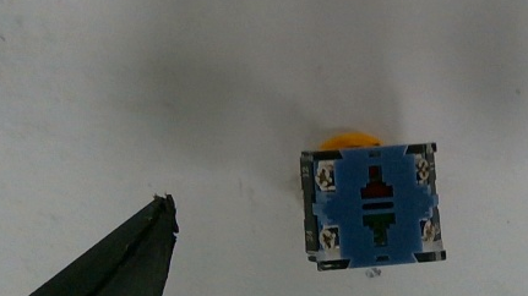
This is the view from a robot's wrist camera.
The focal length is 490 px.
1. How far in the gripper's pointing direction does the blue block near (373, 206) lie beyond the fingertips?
17 mm.
